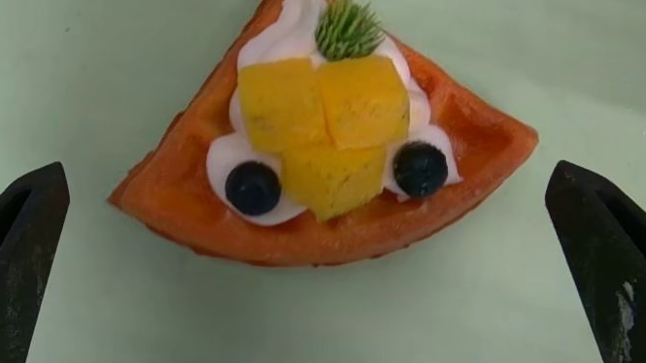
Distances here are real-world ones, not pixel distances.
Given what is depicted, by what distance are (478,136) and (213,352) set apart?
101 mm

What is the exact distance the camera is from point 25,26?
0.198 meters

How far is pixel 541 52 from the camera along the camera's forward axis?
0.651 feet

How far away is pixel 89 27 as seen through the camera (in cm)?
19.8

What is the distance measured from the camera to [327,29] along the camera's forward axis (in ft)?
0.483

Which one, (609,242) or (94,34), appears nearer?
(609,242)

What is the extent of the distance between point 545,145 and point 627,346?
0.108m

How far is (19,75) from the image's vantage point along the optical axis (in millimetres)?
197

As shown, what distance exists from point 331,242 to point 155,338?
73 millimetres

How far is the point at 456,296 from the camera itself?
0.193 meters

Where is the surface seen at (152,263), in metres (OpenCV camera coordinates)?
(-0.054, 0.026, 0.193)

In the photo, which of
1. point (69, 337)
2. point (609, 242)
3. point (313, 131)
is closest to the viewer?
point (609, 242)

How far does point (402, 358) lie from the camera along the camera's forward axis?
0.192 meters

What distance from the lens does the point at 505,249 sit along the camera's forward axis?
0.194m

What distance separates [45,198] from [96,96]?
0.333 ft

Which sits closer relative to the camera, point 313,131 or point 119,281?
point 313,131

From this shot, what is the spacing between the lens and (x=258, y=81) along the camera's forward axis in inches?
5.54

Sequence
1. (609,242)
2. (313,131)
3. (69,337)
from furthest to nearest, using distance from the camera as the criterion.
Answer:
(69,337) → (313,131) → (609,242)

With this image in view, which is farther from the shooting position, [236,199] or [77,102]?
[77,102]

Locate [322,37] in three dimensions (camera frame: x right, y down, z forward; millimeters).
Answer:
(-1, -33, 147)

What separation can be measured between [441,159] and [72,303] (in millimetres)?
124

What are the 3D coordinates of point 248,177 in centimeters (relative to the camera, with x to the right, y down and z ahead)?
(-1.7, -0.1, 14.4)

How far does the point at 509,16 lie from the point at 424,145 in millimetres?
75
